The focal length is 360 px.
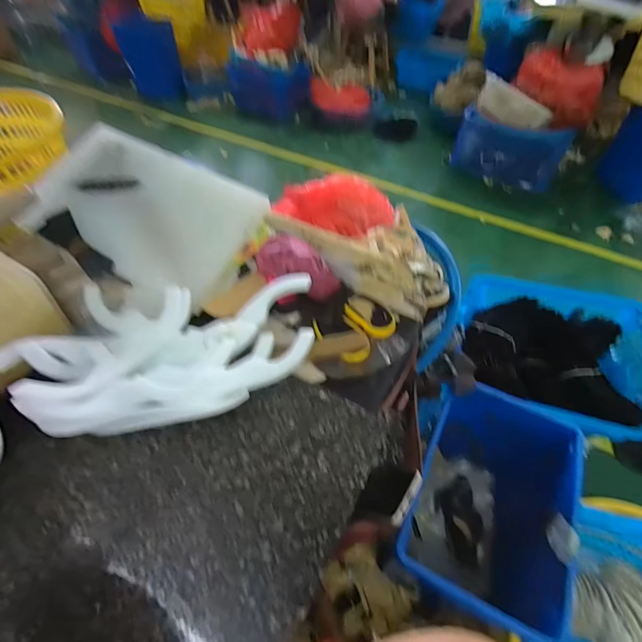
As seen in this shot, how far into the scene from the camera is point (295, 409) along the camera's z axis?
421mm

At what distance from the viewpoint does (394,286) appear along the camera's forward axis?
50.7 centimetres

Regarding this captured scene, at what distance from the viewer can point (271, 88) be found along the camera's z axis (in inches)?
86.22

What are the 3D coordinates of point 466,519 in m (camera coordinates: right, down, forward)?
(0.366, 0.499, 0.898)

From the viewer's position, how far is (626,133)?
172.5cm

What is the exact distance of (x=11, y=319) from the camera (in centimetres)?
40.7

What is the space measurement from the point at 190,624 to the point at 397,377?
1.085 ft

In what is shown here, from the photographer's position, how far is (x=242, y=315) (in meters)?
0.43

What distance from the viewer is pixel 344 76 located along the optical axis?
2.35m

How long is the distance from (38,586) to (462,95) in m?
2.60

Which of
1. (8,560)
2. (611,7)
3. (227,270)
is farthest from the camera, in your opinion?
(611,7)

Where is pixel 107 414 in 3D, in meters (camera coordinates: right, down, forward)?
(-0.215, 0.094, 0.360)

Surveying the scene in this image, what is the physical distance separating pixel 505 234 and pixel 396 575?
159.7cm

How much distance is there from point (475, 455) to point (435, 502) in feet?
0.57

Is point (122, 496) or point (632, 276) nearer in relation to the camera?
point (122, 496)

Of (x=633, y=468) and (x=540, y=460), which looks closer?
(x=540, y=460)

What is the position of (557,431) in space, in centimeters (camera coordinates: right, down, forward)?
(49.1, 23.0, 74.1)

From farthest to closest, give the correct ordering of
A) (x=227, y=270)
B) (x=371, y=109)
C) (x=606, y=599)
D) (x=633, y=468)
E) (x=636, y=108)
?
1. (x=371, y=109)
2. (x=636, y=108)
3. (x=633, y=468)
4. (x=606, y=599)
5. (x=227, y=270)

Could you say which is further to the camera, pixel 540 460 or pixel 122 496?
pixel 540 460

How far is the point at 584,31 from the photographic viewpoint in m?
1.53

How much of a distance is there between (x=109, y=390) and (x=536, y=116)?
2.02 meters

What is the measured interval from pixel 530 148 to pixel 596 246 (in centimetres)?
55.9

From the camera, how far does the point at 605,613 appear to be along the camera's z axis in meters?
0.69
